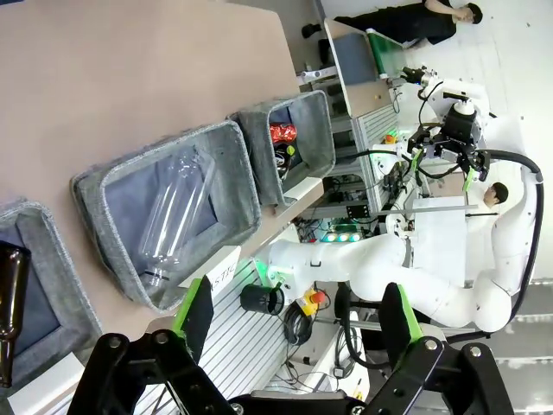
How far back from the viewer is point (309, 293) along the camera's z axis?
105.0 cm

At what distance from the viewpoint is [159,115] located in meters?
0.526

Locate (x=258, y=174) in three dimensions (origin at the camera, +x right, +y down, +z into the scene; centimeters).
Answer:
(-3.8, -8.2, 67.0)

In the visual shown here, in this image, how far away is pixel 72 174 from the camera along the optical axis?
398mm

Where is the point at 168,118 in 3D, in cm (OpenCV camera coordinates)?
(-20.1, -17.5, 54.2)

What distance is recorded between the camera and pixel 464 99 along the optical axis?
0.473 m

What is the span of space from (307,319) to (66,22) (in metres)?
1.102

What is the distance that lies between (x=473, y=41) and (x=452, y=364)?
3.748m

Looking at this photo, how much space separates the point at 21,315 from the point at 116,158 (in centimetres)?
28.4

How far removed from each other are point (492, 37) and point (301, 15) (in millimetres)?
2120

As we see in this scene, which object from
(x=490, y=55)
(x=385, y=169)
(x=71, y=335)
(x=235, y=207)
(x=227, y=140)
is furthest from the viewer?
(x=490, y=55)

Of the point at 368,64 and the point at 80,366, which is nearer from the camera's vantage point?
the point at 80,366

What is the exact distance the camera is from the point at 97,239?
387mm

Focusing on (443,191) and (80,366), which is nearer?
(80,366)

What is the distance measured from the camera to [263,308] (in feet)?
2.779

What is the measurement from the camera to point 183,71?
56.7 centimetres

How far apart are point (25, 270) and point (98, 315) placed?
0.508ft

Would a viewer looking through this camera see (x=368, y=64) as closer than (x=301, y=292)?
No

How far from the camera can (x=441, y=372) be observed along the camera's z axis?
0.085m

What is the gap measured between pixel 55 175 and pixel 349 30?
201.2cm

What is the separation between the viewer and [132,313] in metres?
0.470

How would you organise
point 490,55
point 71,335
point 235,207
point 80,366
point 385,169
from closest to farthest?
1. point 80,366
2. point 71,335
3. point 235,207
4. point 385,169
5. point 490,55

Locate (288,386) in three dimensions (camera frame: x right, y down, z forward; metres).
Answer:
(0.043, 0.635, 1.028)
